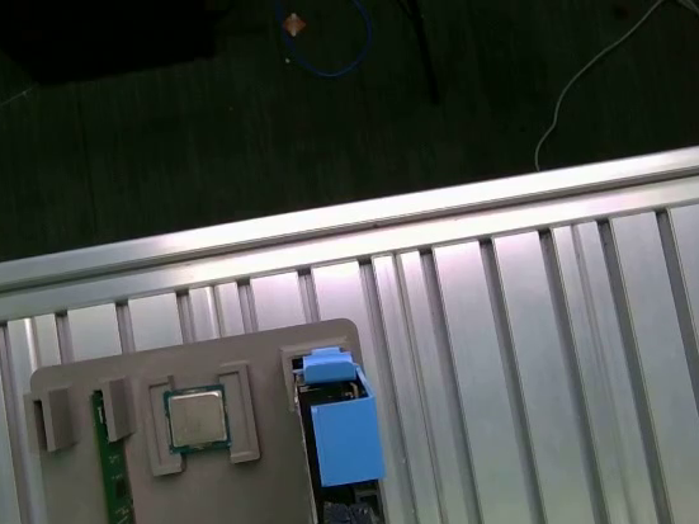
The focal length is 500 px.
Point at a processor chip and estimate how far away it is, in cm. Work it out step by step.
Position in the image: (195, 411)
Endpoints: (193, 389), (200, 449)
Size in pixels = √((200 − 193)² + (449 − 389)²) = 60 px
Real size ≈ 3.6 cm
Distance = focal length × real size ÷ size in pixels = 500 × 3.6 ÷ 60 = 30.0 cm
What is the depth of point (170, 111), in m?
1.131
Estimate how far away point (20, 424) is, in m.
0.312
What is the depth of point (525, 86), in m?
1.143
